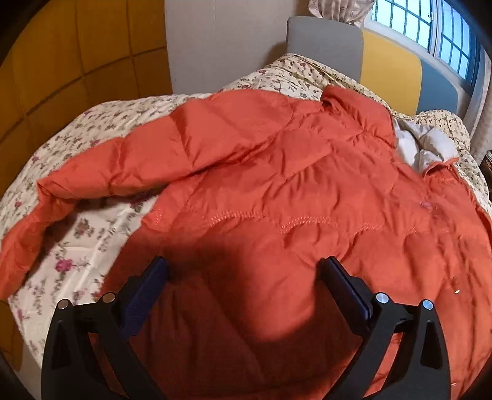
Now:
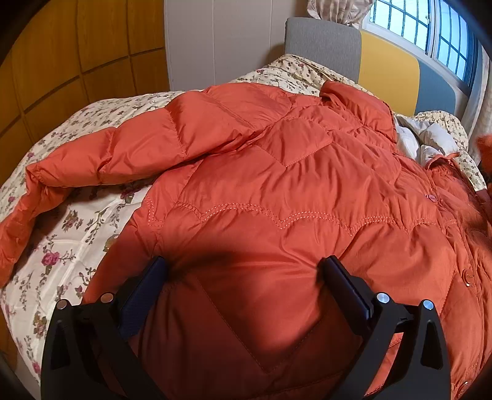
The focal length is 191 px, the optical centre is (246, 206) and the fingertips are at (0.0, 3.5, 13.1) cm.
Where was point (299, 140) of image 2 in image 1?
[299, 151]
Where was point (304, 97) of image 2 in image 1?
[306, 103]
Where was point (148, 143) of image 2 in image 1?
[157, 157]
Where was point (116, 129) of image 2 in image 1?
[124, 141]
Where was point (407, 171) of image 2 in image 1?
[404, 179]
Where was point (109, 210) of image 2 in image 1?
[120, 219]
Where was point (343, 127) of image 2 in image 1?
[342, 136]
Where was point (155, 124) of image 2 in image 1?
[162, 137]
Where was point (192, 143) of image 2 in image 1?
[199, 156]
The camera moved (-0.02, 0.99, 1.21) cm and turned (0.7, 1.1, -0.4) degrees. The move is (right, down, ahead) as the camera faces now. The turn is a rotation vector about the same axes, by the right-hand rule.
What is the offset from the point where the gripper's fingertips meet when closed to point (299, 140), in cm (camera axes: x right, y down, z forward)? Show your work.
In image 1: (299, 151)
Lens distortion: too large to triangulate
Depth ≈ 16.2 cm
Right of the camera ≈ 4.8 cm
Down from the camera ≈ -6.0 cm
Offset = (right, down, depth) - fingertips = (4.8, -6.0, 16.2) - (0.0, 3.5, 13.1) = (4.8, -9.5, 3.1) cm
Is that point where the fingertips would close? no
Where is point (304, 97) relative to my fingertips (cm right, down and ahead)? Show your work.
In image 1: (306, 103)
Lens distortion: too large to triangulate
Depth ≈ 26.3 cm
Right of the camera ≈ 9.5 cm
Down from the camera ≈ -17.6 cm
Offset = (right, down, depth) - fingertips = (9.5, -17.6, 26.3) - (0.0, 3.5, 13.1) = (9.5, -21.1, 13.2) cm
Is that point where the fingertips would close? no
